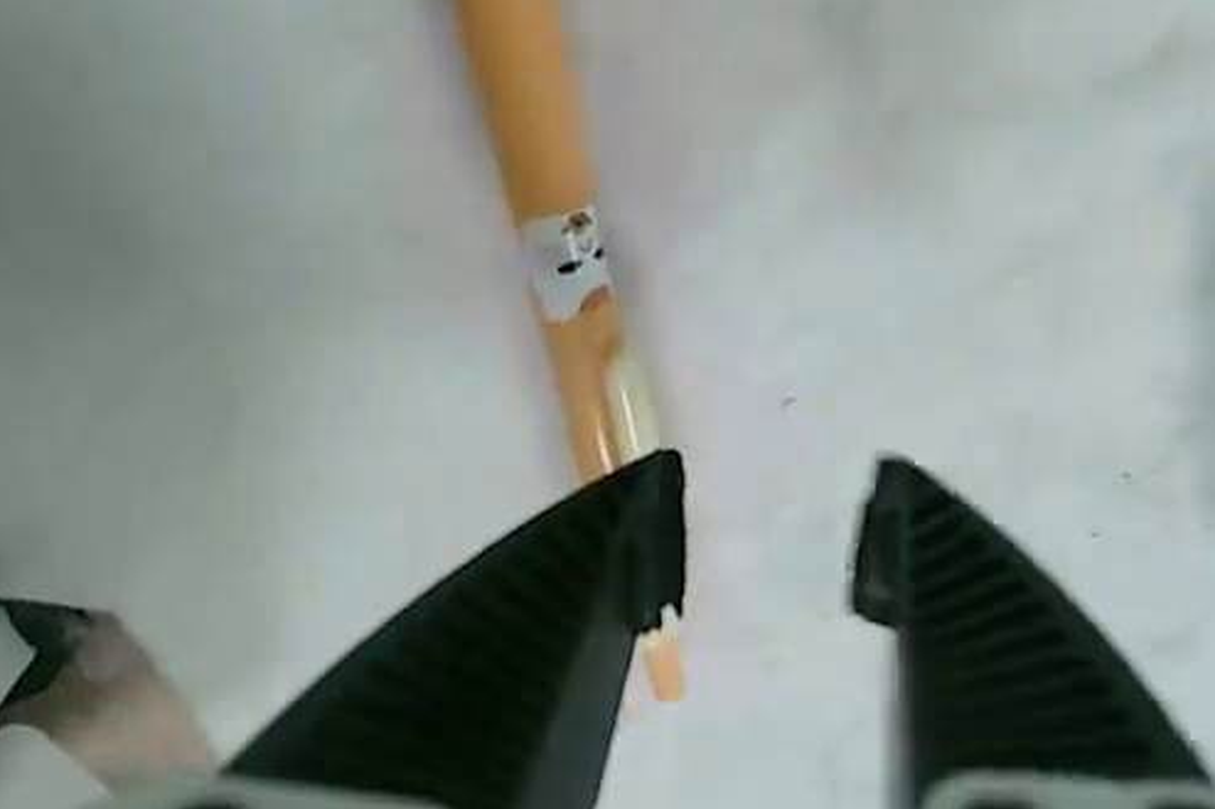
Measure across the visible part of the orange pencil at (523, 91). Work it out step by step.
Actual size ~ 1.1 cm
Opposite edges: (483, 102), (571, 80)
Size in pixels = sqrt((571 - 483)**2 + (102 - 80)**2) = 91 px
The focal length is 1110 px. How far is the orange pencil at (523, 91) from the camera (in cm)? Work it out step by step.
Depth = focal length * actual size / size in pixels = 1110 * 1.1 / 91 = 13.4 cm
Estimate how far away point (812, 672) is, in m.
0.173
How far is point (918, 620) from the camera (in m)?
0.101
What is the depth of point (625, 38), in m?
0.140
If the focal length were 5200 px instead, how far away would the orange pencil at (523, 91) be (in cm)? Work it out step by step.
Depth = focal length * actual size / size in pixels = 5200 * 1.1 / 91 = 62.9 cm
